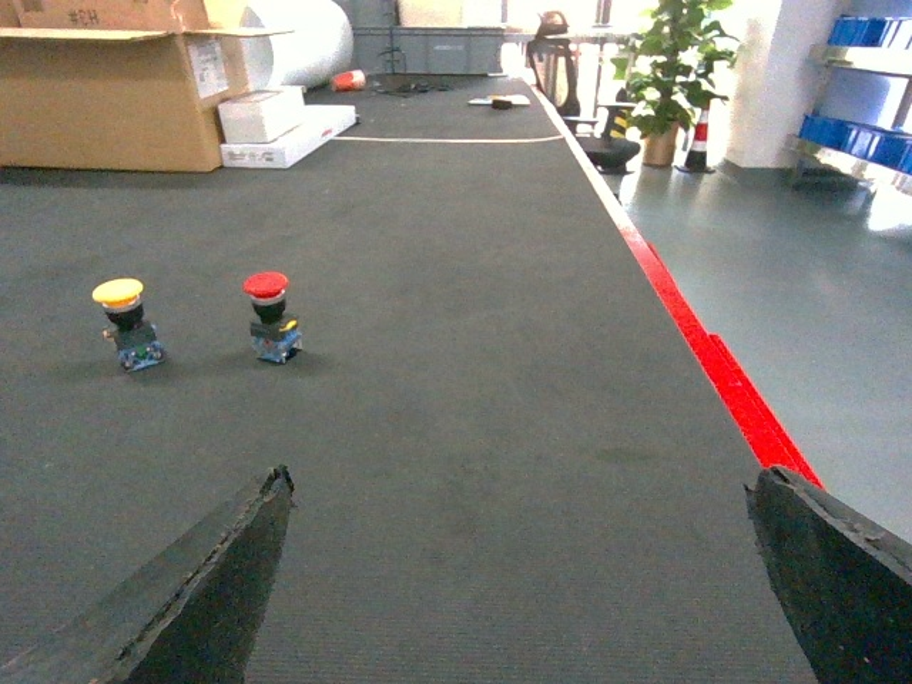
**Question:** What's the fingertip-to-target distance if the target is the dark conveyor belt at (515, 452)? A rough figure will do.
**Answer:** around 13 in

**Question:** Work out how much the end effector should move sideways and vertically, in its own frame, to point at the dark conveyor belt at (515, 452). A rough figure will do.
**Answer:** right: 1 in and down: 8 in

